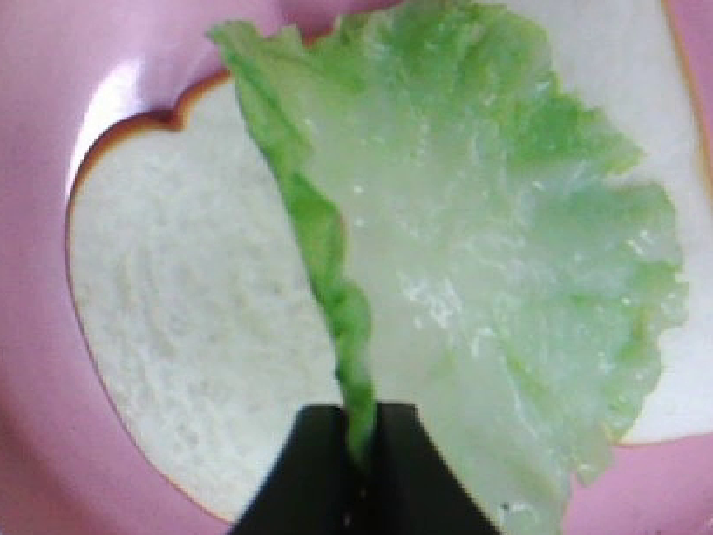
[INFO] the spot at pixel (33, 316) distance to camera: 182 mm
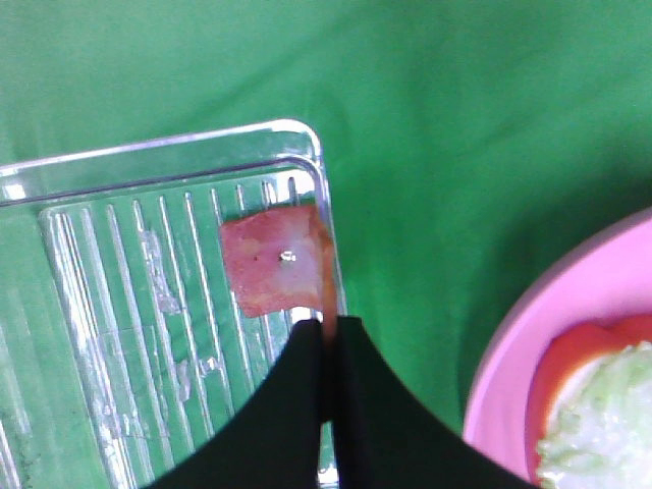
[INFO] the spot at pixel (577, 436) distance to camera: 189 mm
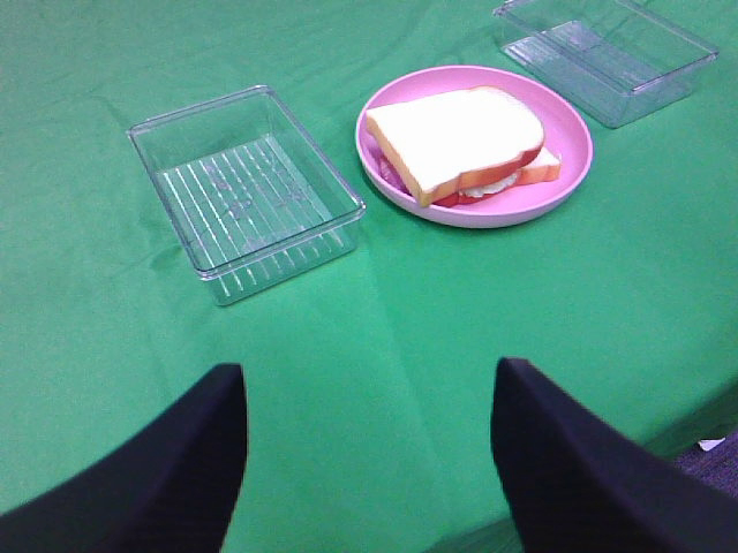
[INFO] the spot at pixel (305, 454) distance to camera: 358 mm
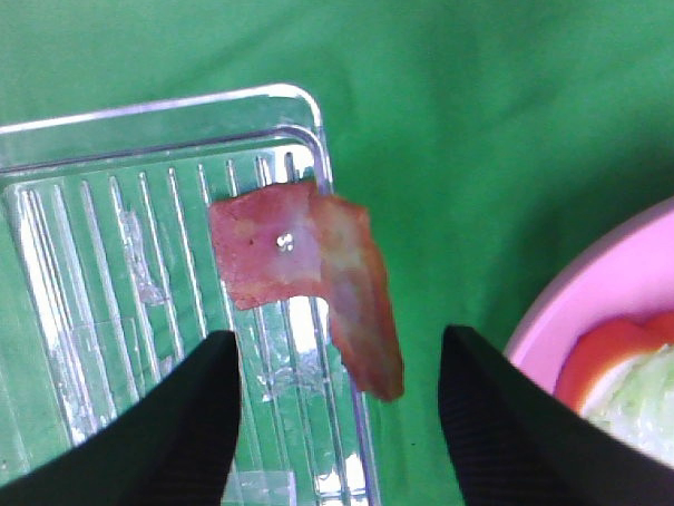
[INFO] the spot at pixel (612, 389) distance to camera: 185 mm
